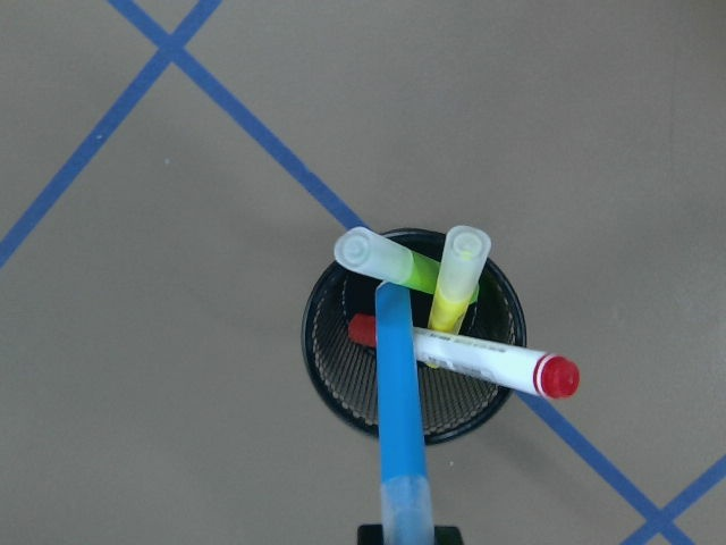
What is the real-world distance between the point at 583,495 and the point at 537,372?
17.8 cm

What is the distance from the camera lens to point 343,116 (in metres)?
0.296

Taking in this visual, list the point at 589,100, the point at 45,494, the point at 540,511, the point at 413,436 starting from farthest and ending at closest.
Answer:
the point at 45,494 > the point at 540,511 > the point at 589,100 > the point at 413,436

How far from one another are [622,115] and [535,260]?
0.298ft

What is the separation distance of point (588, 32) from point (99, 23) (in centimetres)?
27.3

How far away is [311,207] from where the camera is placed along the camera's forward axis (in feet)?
0.995

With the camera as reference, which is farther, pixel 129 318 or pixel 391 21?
pixel 129 318

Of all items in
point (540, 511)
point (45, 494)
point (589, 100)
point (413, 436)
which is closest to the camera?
point (413, 436)

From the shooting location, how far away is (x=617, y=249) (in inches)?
11.57

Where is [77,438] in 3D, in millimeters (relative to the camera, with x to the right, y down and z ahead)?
(-182, 107, 333)

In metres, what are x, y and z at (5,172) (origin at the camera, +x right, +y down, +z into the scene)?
(-0.215, -0.059, 0.314)

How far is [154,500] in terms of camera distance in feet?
1.097

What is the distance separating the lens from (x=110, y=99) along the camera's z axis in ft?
0.995

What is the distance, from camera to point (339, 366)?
9.65 inches

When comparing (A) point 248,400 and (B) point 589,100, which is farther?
(A) point 248,400

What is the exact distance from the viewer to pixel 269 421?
32.2cm

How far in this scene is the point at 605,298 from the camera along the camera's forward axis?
298 mm

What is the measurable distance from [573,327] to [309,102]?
0.198 metres

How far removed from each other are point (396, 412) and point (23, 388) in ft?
0.893

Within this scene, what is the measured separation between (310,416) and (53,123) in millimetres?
231

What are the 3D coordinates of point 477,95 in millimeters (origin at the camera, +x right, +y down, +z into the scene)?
(63, -97, 289)

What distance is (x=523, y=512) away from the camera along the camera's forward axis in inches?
12.49
